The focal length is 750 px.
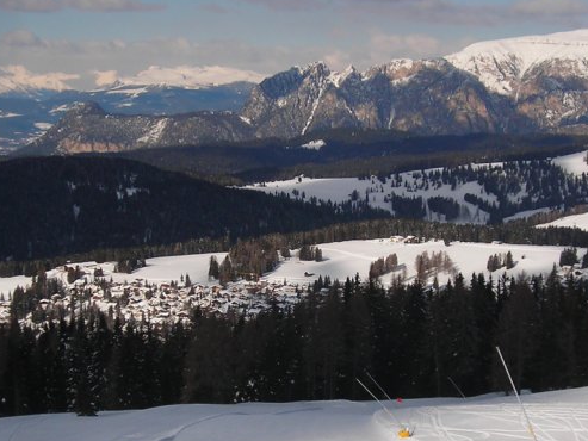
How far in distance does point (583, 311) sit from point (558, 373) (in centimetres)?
906

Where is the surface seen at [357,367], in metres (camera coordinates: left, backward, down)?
(-5.77, -66.53, 13.50)

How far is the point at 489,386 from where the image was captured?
226ft

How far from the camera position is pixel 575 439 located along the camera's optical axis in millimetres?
34543

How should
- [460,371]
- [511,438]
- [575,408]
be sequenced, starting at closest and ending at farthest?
[511,438]
[575,408]
[460,371]

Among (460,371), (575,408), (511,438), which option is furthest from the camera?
(460,371)

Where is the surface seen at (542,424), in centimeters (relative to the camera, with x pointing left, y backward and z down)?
(-1327, -3833, 1097)

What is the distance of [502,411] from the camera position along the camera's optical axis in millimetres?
43010

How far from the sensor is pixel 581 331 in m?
70.7

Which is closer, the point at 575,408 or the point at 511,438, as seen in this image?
the point at 511,438

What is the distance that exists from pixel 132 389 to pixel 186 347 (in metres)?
6.52

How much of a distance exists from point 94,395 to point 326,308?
2310cm

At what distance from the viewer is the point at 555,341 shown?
228 ft

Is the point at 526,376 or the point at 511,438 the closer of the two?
the point at 511,438

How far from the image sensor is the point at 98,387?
230 ft

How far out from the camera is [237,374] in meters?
67.0

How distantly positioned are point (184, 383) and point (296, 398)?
1112cm

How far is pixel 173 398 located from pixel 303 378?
13.6m

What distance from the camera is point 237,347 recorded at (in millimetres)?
68296

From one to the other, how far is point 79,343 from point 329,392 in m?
24.2

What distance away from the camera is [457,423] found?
1540 inches

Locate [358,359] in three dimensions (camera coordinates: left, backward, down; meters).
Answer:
(-5.87, -66.49, 12.72)
